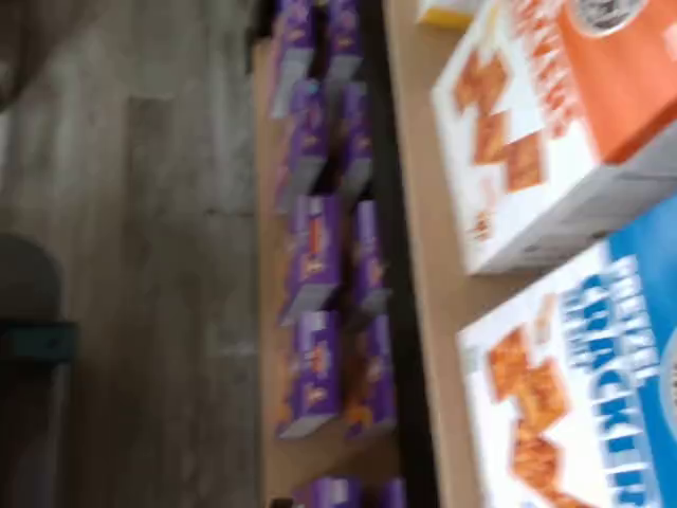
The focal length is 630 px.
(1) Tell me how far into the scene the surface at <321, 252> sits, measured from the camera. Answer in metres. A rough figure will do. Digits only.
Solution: 0.88
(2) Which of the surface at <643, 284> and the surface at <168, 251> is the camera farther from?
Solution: surface at <168, 251>
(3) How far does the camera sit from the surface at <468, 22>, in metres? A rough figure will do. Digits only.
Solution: 0.47
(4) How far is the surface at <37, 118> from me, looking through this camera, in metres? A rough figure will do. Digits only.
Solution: 1.16
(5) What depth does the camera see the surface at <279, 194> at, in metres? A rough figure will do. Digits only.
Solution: 1.07
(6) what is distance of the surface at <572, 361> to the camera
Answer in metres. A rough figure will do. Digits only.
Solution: 0.28
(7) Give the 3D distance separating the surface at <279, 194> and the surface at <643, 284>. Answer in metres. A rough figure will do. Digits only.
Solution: 0.86
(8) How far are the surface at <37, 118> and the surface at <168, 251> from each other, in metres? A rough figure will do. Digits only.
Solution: 0.35
